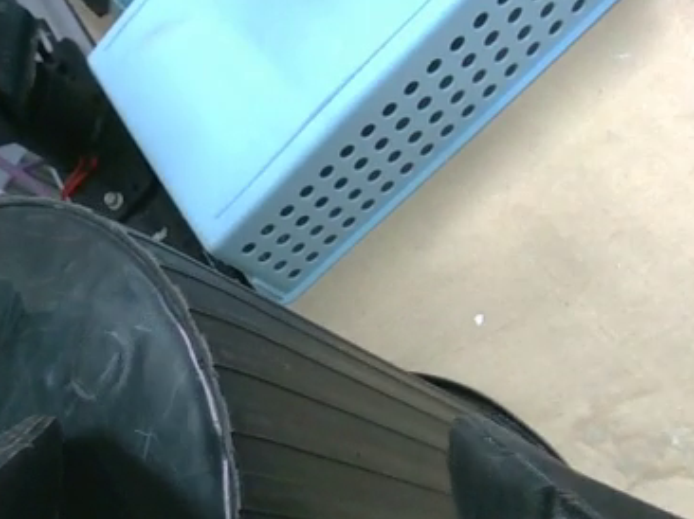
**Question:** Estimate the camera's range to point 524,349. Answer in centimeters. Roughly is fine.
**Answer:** About 39 cm

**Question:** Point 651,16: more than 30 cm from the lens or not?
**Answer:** Yes

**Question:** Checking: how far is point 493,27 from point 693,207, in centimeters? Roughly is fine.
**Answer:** About 13 cm

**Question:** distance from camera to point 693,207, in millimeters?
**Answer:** About 375 mm

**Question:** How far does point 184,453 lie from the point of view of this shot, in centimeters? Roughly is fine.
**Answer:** About 13 cm

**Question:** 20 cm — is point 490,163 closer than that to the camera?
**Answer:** No

